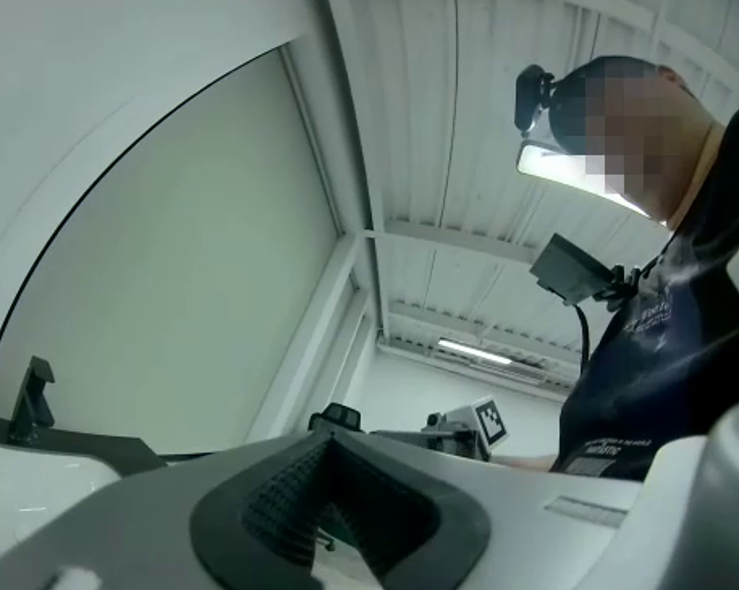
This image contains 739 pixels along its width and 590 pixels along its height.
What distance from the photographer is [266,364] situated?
4.687 feet

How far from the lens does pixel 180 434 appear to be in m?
0.806

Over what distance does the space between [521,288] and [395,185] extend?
1721 mm

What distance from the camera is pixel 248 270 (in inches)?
44.03

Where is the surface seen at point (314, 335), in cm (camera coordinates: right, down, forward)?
(-40.1, 29.7, 174.3)

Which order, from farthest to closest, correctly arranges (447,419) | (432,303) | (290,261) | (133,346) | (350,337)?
(432,303) → (350,337) → (290,261) → (133,346) → (447,419)

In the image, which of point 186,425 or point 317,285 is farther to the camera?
point 317,285

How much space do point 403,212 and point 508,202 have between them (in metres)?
0.868

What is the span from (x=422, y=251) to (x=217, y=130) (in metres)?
2.123

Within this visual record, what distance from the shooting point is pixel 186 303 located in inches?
31.18

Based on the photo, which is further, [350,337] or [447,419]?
[350,337]

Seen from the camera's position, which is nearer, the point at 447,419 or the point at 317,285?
the point at 447,419

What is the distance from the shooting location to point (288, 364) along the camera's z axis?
5.276 feet

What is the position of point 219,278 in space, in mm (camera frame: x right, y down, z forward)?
(-649, -81, 941)

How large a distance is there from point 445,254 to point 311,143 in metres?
1.650

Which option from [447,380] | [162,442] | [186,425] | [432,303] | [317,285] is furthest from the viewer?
[447,380]

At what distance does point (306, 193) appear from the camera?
1479 millimetres

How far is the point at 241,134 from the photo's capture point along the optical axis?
0.872m

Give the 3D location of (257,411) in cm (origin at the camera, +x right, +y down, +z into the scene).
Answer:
(-73.8, 79.1, 142.6)

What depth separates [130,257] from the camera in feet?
1.782

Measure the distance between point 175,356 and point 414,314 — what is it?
3.144 meters

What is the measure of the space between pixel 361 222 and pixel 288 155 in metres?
0.946

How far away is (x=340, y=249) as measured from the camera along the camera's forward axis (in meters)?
2.099
